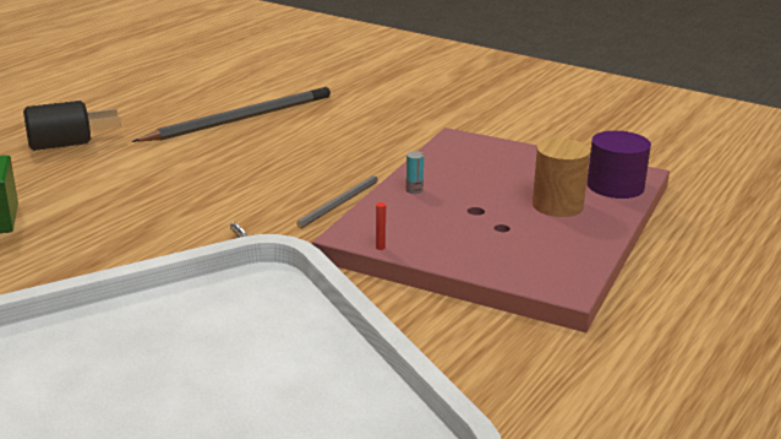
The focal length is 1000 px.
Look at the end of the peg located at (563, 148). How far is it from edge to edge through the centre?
2.5 centimeters
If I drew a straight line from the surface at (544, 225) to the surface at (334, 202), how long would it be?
10.7 centimeters
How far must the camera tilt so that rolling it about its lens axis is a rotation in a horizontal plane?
62°
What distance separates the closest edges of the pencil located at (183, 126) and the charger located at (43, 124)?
1.4 centimeters
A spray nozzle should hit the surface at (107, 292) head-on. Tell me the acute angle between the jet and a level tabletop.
1°
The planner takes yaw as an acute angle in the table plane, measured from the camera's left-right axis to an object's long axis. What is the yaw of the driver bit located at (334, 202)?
56°
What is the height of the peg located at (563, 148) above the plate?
3.1 centimeters
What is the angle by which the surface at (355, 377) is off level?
0°
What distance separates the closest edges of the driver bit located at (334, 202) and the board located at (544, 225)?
0.9 centimeters
